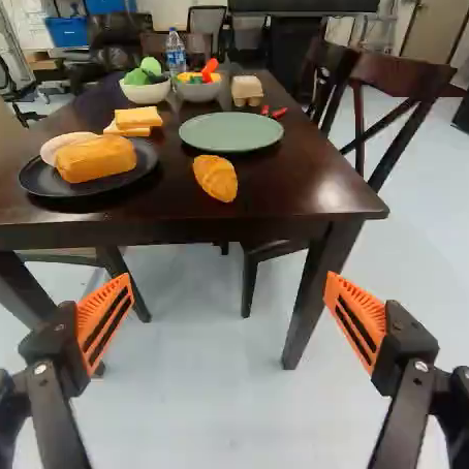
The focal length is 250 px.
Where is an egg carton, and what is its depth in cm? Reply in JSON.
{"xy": [247, 88], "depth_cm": 77.7}
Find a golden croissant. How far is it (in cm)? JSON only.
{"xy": [215, 177], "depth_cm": 40.5}
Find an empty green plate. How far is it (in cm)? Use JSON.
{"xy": [232, 130], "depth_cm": 64.5}
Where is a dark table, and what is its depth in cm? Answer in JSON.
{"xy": [166, 219], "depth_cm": 38.1}
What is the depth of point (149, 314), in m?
1.020
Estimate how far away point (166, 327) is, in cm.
99.8
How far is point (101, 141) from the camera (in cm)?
45.0
